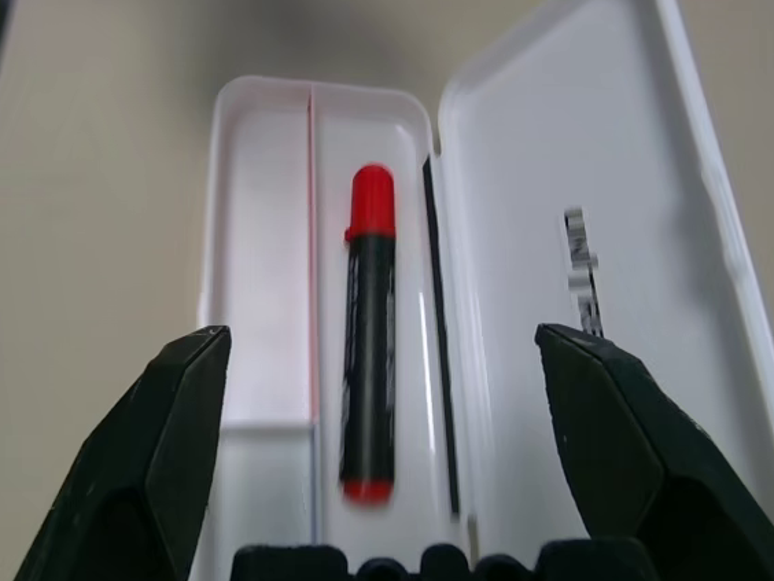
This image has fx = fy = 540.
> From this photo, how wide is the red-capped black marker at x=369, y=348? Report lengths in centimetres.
about 1.6 centimetres
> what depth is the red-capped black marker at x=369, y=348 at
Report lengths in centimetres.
about 18.0 centimetres
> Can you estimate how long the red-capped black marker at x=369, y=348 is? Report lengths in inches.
about 4.8 inches
